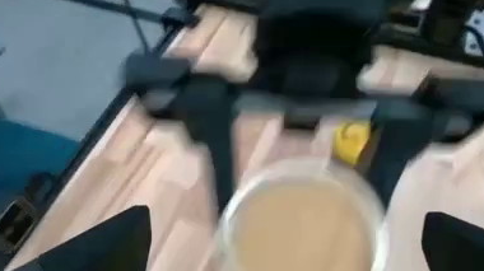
In camera coordinates, the jar near (306, 237) has a depth of 6 inches.
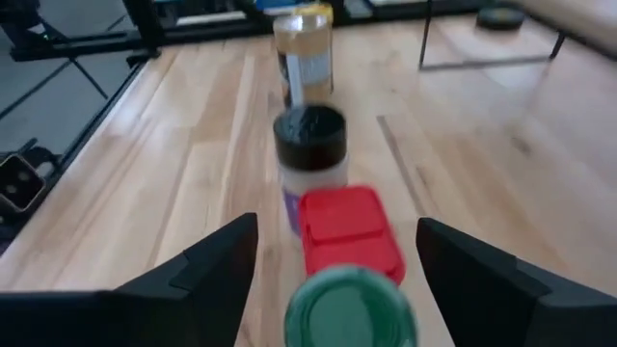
In camera coordinates, the green-lidded jar near (351, 304) has a depth of 4 inches.
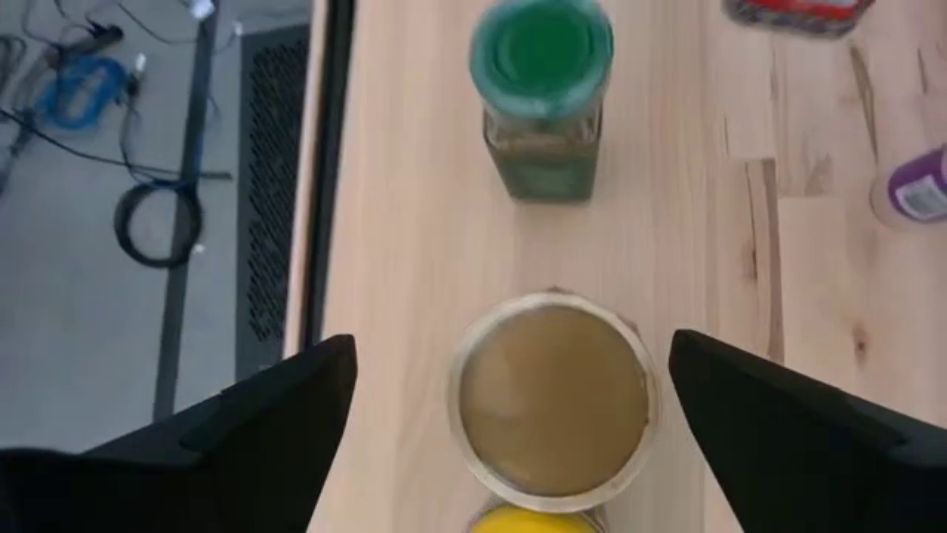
In camera coordinates, the tan-lidded jar has a depth of 5 inches.
